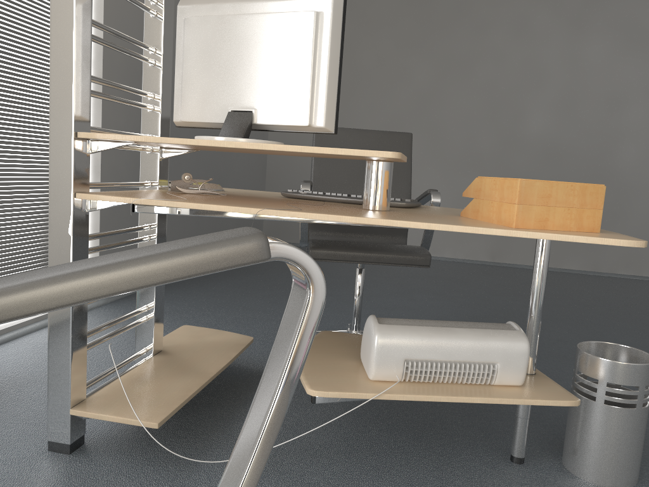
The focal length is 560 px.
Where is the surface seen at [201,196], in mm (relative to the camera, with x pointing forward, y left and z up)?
(1659, 362, 138)

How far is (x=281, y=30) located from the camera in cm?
148

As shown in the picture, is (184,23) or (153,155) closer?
(184,23)

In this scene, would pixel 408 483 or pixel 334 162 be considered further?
pixel 334 162

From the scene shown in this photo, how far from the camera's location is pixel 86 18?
146 cm

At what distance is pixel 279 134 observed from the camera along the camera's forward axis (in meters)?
6.01

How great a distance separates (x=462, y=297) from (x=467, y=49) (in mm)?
2791

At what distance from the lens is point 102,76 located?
300cm

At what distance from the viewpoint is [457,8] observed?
553cm

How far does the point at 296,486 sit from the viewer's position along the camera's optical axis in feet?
4.90

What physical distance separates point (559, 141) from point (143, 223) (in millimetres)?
4674

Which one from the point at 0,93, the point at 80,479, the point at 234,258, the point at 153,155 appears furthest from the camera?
the point at 0,93

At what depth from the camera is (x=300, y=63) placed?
1.47 meters

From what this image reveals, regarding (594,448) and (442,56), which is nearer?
(594,448)

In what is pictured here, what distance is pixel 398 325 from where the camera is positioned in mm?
1518

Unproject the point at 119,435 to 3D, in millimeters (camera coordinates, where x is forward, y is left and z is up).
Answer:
(1698, 619, -579)

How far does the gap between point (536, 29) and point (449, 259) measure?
7.80ft

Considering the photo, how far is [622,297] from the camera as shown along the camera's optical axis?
4459 millimetres

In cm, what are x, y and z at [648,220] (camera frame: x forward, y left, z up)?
(542, -312, 22)

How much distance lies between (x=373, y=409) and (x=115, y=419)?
2.95 feet

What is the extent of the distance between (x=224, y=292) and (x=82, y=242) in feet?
7.07

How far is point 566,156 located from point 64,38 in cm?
508

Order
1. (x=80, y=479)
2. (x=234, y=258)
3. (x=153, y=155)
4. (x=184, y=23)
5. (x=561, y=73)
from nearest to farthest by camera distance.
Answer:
(x=234, y=258) → (x=80, y=479) → (x=184, y=23) → (x=153, y=155) → (x=561, y=73)
